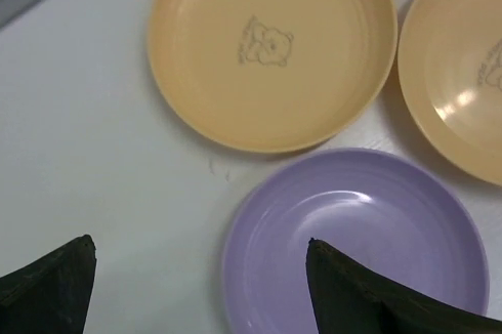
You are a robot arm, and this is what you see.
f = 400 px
[request] Please find the distance between the pale orange plate seen at (x=273, y=45) and the gripper's fingertips. Answer in a sentence.
[reply] Measured from the fingertips, the pale orange plate seen at (x=273, y=45) is 24.6 centimeters away.
[request] Check: the lavender plate seen at (x=364, y=201) lies to the left of the end effector?
[reply] nope
[request] Along the approach vector, what's the offset from the TCP to the lavender plate seen at (x=364, y=201)? Answer in a sentence.
[reply] The forward distance from the fingertips along the tool axis to the lavender plate seen at (x=364, y=201) is 12.4 centimeters.
